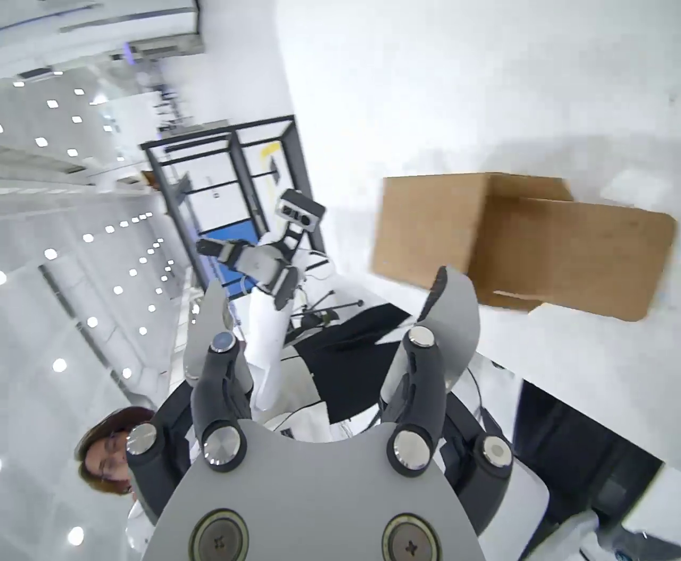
distance camera to the point at 177,91 = 364.1 centimeters
measured depth of the point at 96,139 = 394.9 centimeters
the point at 312,214 z distance from camera = 36.2 centimeters
the point at 177,91 to the point at 96,139 straight line = 163.9 centimeters
depth to the point at 279,260 = 35.8 centimeters
the point at 164,334 depth value = 466.7 centimeters
range to the point at 407,16 = 25.4 centimeters
camera-to-point at 476,163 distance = 25.6 centimeters
